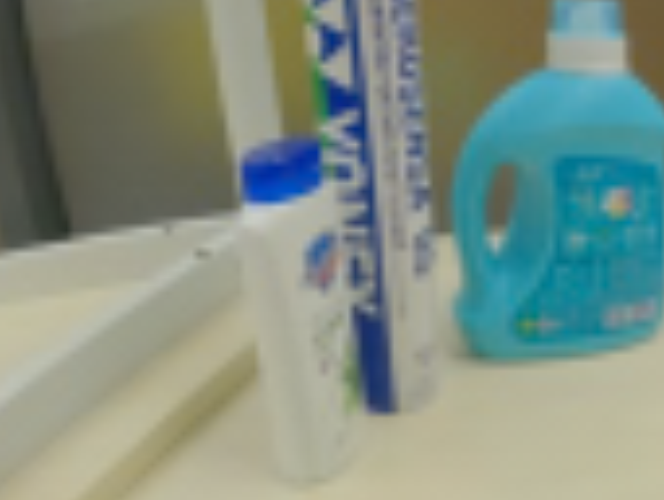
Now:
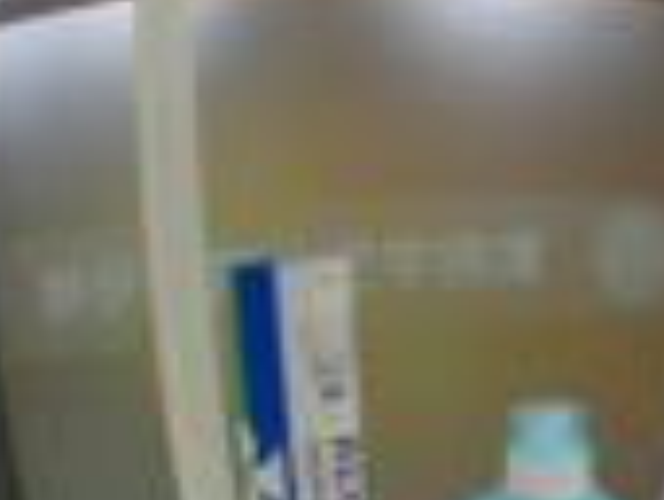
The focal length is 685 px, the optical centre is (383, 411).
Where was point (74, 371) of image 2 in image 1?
[108, 36]
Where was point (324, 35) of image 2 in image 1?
out of view
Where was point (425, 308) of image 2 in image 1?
out of view
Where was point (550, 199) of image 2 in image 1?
out of view
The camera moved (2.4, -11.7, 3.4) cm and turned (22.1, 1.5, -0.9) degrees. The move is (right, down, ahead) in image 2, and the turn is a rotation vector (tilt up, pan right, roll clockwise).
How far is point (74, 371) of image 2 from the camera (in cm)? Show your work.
In image 1: (108, 36)
Lens distortion: too large to triangulate
Depth ≈ 75.0 cm
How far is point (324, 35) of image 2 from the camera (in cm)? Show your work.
In image 1: out of view, so can't triangulate
Depth ≈ 69.0 cm
